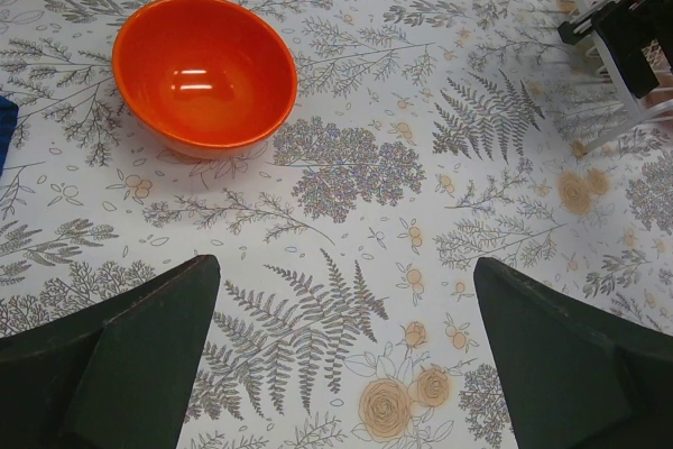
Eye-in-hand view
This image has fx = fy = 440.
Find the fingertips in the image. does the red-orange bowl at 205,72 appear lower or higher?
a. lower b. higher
b.
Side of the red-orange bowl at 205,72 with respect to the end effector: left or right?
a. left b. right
a.
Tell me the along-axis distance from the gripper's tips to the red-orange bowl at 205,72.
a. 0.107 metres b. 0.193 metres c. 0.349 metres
b.
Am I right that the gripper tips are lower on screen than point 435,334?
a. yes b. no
b.
